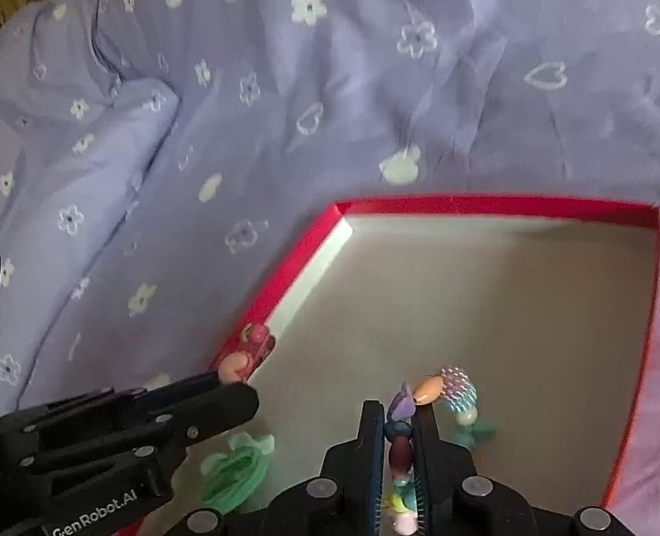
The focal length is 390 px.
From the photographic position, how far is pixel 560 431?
11.5cm

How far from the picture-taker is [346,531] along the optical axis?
6.5 cm

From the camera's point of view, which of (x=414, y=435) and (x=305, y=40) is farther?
(x=305, y=40)

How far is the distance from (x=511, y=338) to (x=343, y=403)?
0.285ft

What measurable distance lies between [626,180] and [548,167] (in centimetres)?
5.1

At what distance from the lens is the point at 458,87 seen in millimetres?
300

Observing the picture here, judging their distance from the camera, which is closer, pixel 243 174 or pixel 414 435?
pixel 414 435

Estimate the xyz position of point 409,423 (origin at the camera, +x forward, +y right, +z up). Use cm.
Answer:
(10.8, 2.3, -4.7)

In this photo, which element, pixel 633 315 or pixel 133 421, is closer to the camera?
pixel 633 315

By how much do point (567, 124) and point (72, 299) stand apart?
650 mm

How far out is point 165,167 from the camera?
1.904ft

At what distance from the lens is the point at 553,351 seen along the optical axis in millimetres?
139

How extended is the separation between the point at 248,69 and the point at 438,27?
257 millimetres

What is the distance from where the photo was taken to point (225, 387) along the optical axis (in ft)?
0.529

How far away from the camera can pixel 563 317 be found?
146mm

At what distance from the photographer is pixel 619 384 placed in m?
0.111

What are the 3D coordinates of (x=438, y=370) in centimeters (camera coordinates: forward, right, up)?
(16.7, 4.9, -4.6)
